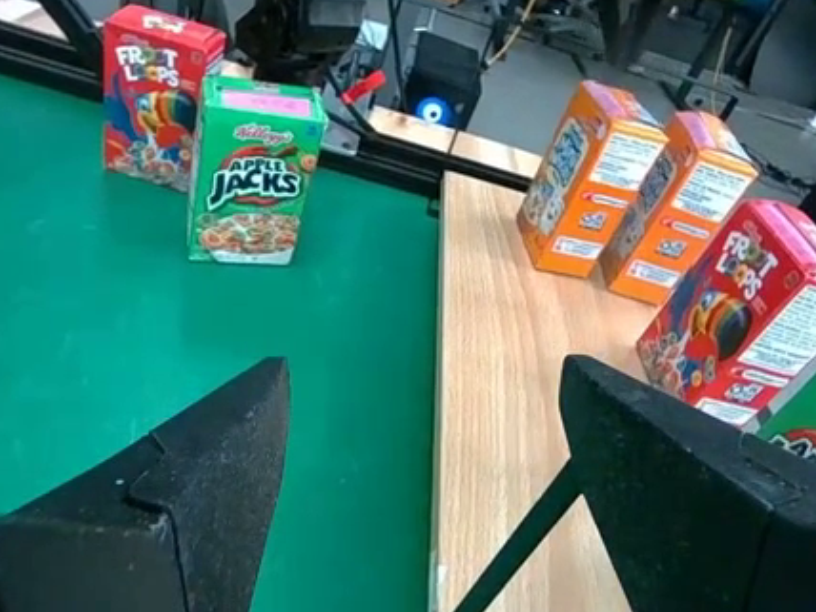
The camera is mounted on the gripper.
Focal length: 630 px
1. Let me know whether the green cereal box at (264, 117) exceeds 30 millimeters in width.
yes
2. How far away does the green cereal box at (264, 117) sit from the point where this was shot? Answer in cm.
37.3
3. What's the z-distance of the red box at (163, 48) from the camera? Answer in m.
0.427
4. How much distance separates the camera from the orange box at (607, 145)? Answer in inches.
15.5
